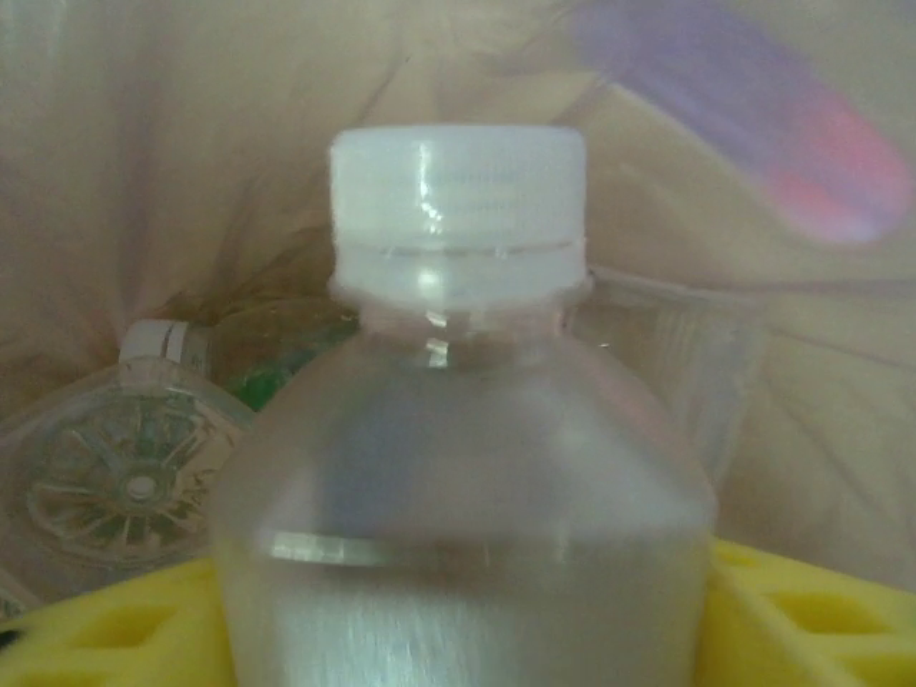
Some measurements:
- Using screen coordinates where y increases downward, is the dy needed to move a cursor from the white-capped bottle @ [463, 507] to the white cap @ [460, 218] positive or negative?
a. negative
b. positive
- a
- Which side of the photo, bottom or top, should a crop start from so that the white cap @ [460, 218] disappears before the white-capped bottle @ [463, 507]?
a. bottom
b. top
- b
